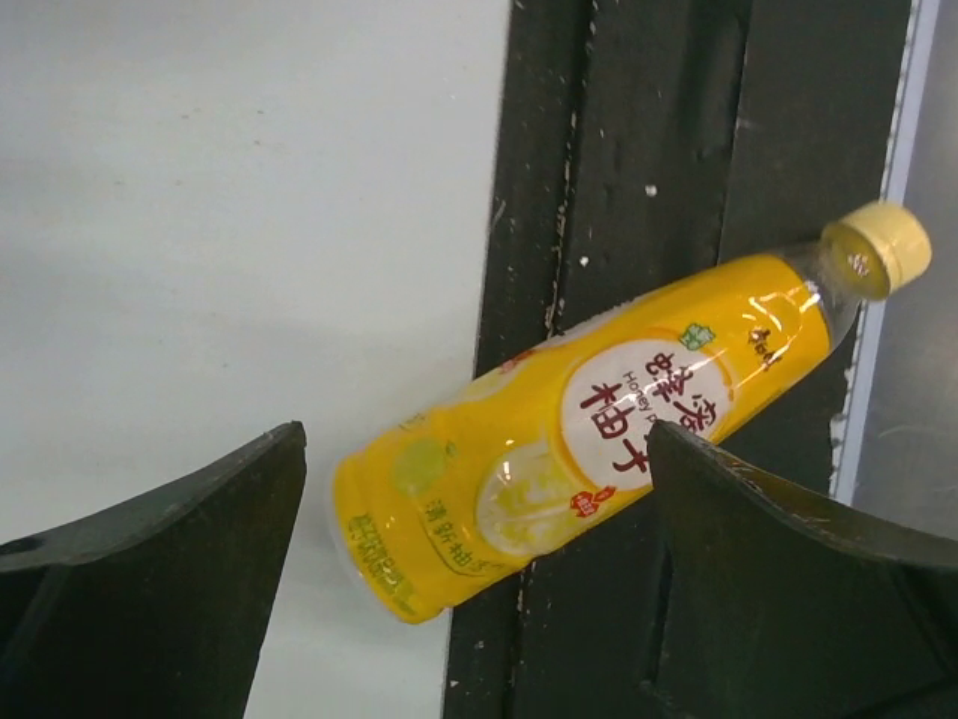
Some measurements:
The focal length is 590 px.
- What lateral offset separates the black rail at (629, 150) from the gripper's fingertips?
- 6.0 cm right
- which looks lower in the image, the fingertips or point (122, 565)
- point (122, 565)
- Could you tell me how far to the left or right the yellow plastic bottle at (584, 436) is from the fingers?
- 3.3 cm right
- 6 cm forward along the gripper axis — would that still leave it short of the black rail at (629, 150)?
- yep
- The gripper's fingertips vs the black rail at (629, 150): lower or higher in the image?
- lower
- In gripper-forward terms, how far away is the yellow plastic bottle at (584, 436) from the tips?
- about 1.6 cm
